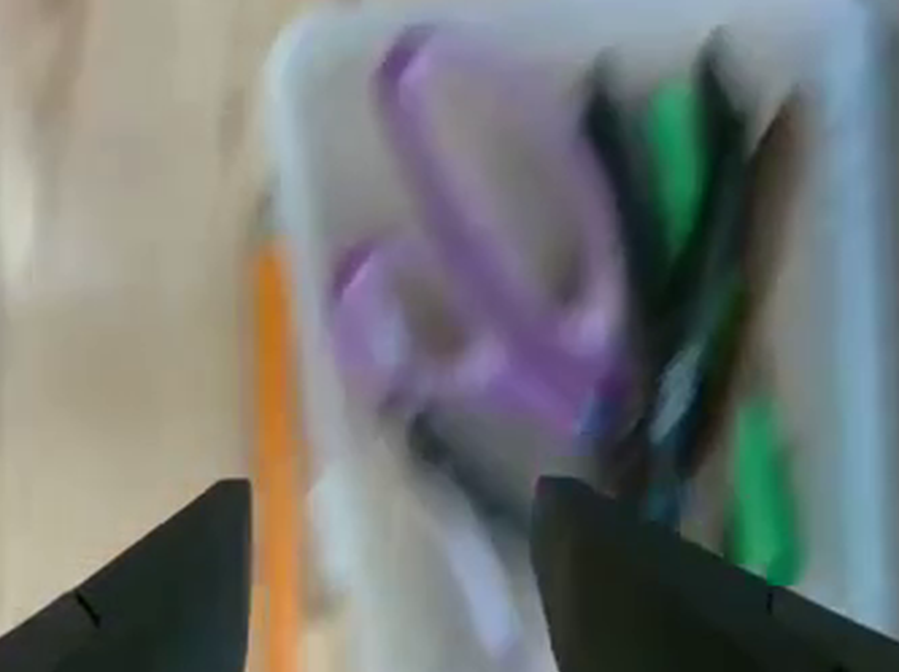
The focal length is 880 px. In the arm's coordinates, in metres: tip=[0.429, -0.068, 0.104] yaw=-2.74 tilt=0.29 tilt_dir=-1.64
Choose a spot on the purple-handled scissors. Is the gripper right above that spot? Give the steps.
Purple-handled scissors: at (535, 365)
Going straight down, the gripper lands at: (316, 406)
Gap right in the image ≈ 0.052 m
Gap up in the image ≈ 0.012 m
Image right, in the arm's axes = (cos(yaw), sin(yaw)) = (cos(-2.74), sin(-2.74)) = (-0.920, -0.391)
Image up, in the arm's axes = (-sin(yaw), cos(yaw)) = (0.391, -0.920)
Move = gap right × image right + gap up × image up = 0.052 × (-0.920, -0.391) + 0.012 × (0.391, -0.920) = (-0.043, -0.031) m
Goal = tip + move = (0.429, -0.068) + (-0.043, -0.031) = (0.386, -0.099) m
Distance to move = √((-0.043)² + (-0.031)²) = 0.053 m
Lined up (within 0.02 m)? 0.053 ≥ 0.02, so no
